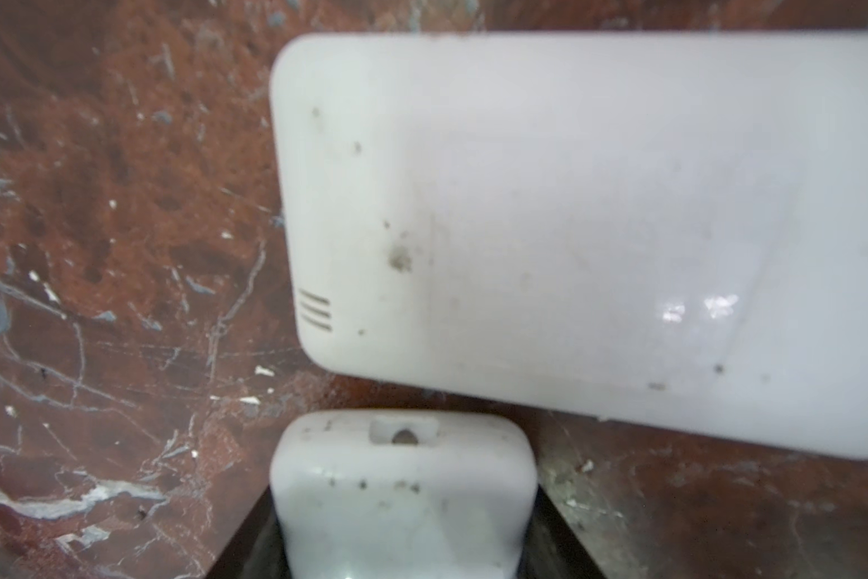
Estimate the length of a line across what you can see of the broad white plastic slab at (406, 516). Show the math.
True span ≈ 5.2 cm
Edges: (277, 516), (529, 516)
Span in pixels = 529 - 277 = 252 px
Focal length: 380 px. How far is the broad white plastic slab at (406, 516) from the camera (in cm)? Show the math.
Distance = focal length · true span / span in pixels = 380 · 5.2 / 252 = 7.8 cm
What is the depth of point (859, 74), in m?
0.040
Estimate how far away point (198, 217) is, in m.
0.081
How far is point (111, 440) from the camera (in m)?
0.121
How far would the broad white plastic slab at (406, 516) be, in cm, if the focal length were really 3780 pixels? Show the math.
Distance = focal length · true span / span in pixels = 3780 · 5.2 / 252 = 78.0 cm
